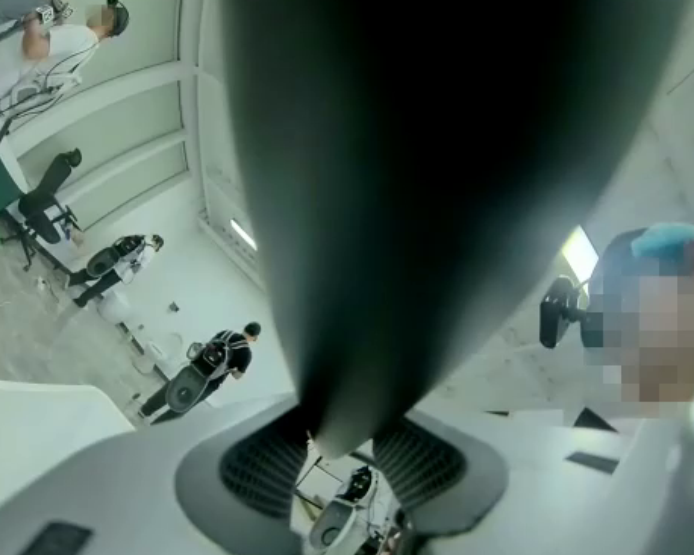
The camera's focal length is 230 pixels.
- Find the distance between the spot at pixel (328, 476) and the camera.
A: 2.32 meters B: 3.83 meters
- A: 2.32 meters
- Using depth, how far is the spot at pixel (234, 235) from the spot at pixel (171, 326)?
A: 0.93 meters B: 1.98 meters C: 4.19 meters D: 8.89 meters
- B: 1.98 meters
- depth of the spot at pixel (171, 326)
A: 3.27 meters B: 5.55 meters
- A: 3.27 meters
- What's the distance to the spot at pixel (152, 141) from the camera position?
A: 4.54 meters B: 1.00 meters C: 2.13 meters
- C: 2.13 meters
